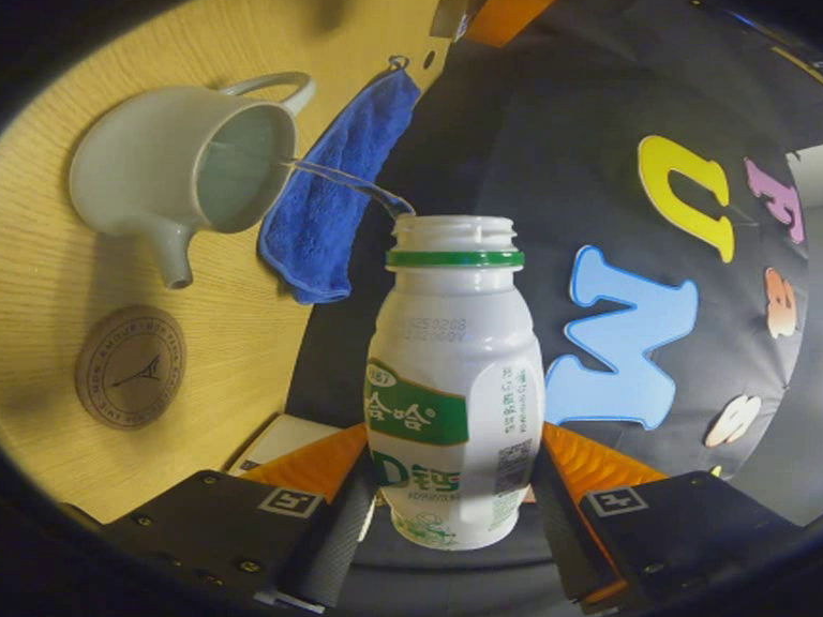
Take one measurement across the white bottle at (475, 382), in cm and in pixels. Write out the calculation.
Physical size: about 5.7 cm
Endpoints: (364, 382), (543, 382)
Apparent size = 543 - 364 = 179 px
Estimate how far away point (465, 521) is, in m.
0.103
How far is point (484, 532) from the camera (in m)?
0.109
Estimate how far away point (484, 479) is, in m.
0.098
